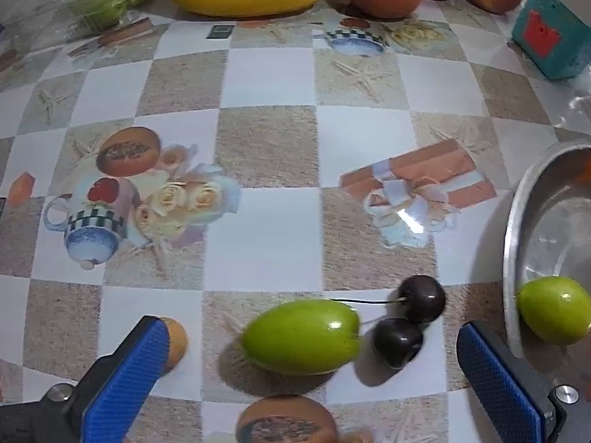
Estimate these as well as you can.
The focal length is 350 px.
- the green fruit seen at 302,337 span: 0.05 m
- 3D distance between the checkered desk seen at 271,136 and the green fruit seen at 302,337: 0.13 m
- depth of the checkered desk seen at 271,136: 0.22 m
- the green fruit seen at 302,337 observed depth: 0.14 m
